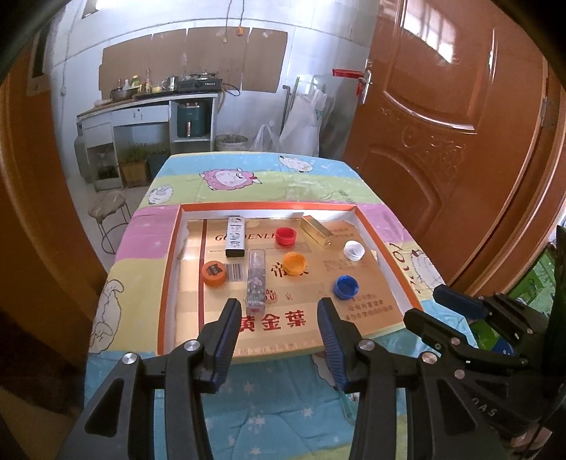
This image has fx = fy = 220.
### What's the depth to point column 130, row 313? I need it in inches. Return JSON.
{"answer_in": 7.7}

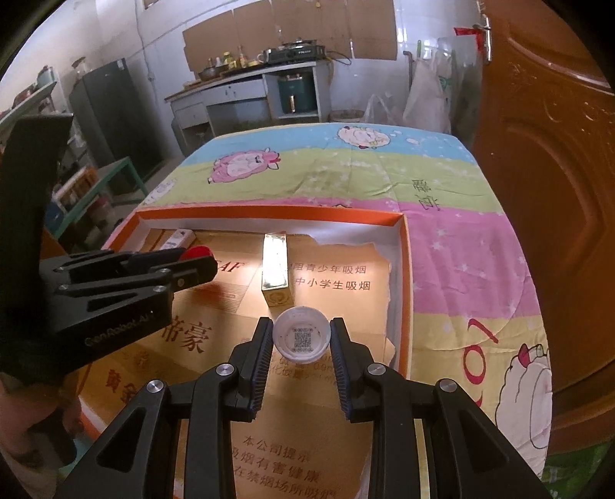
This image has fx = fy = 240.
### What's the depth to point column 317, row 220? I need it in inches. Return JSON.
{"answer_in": 7.5}

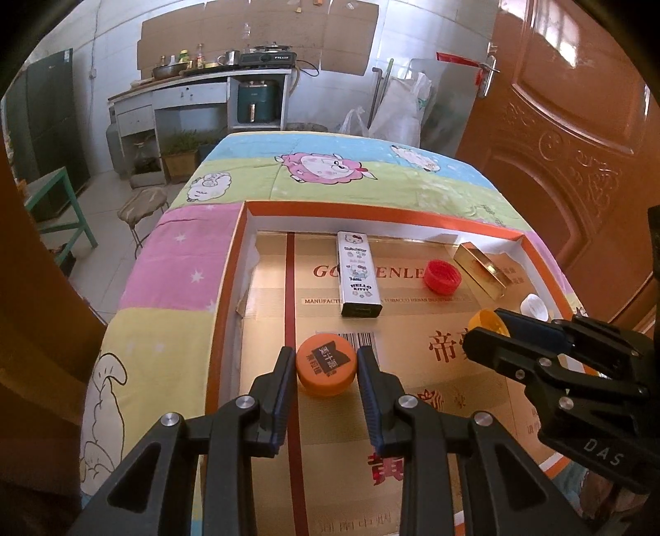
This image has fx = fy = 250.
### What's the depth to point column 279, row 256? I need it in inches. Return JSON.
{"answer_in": 7.6}

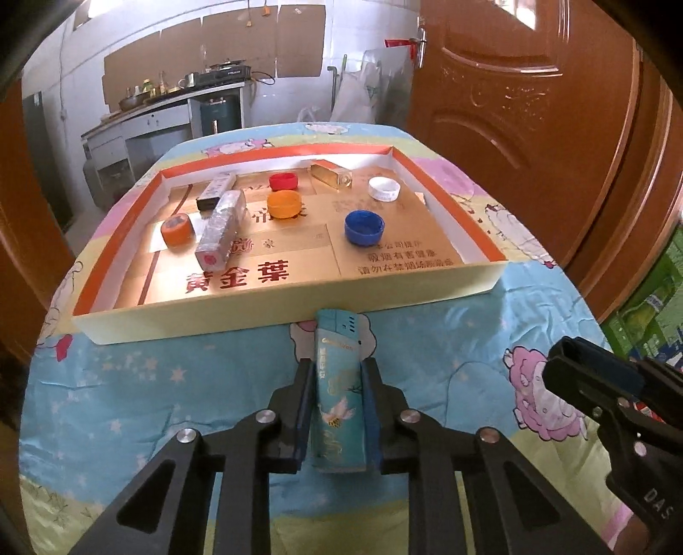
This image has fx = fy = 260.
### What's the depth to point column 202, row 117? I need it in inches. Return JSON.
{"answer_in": 46.8}

